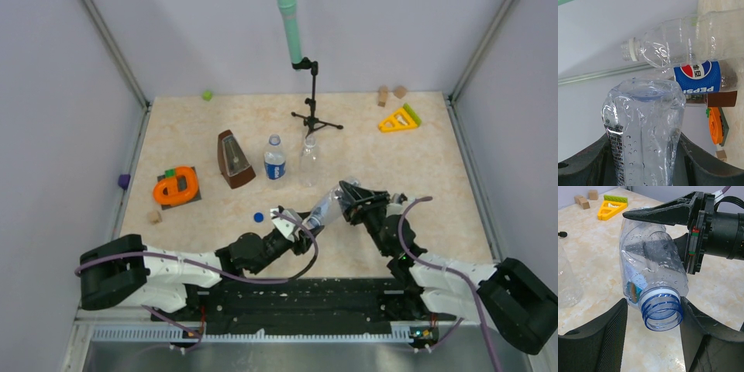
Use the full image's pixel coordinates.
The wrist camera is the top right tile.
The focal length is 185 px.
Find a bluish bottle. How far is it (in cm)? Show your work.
Pixel: (645, 122)
Edge pixels: (609, 140), (677, 142)
Span in the image = √((677 − 609)² + (142 − 140)²) = 68 px
Physical span ≈ 3.9 cm
Depth = focal length × physical span / span in the image = 185 × 3.9 / 68 = 10.6 cm
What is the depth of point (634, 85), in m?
0.106
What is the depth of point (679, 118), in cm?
10.4
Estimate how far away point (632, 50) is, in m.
0.246
